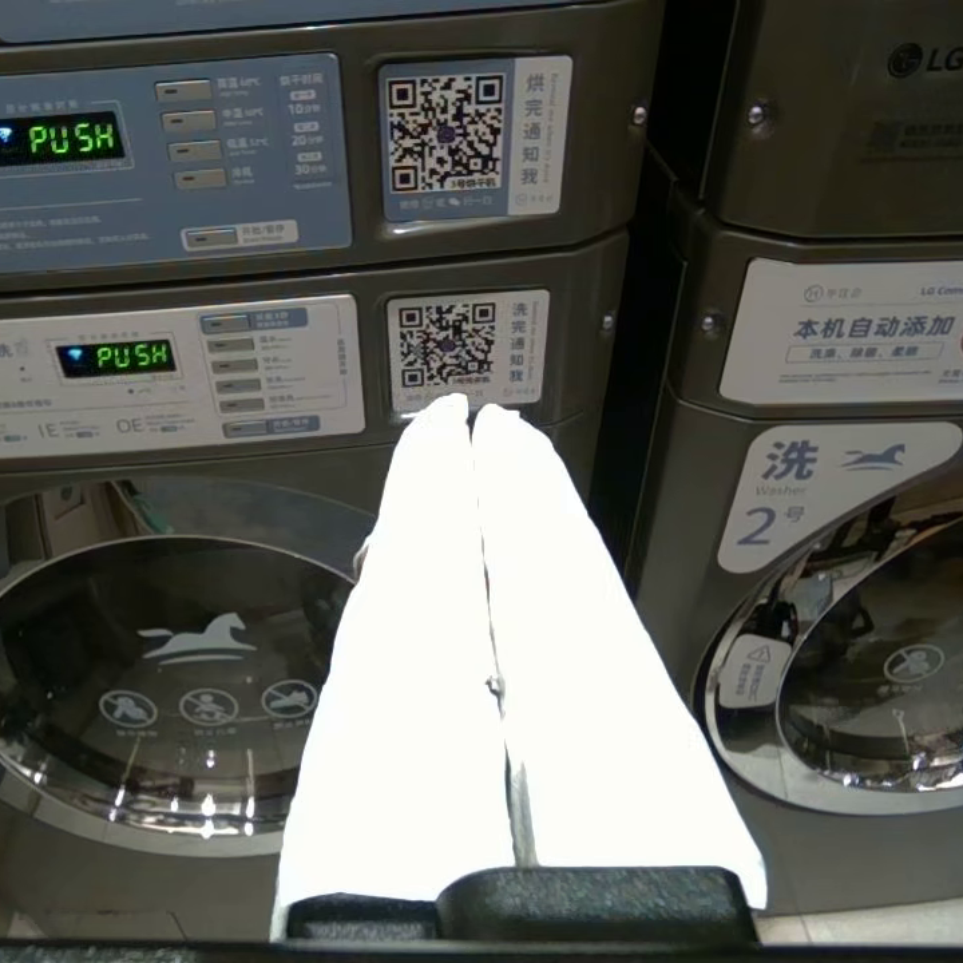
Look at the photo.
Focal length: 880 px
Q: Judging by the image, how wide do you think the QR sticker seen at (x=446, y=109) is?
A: around 6.3cm
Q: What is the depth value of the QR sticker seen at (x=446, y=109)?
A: around 46.4cm
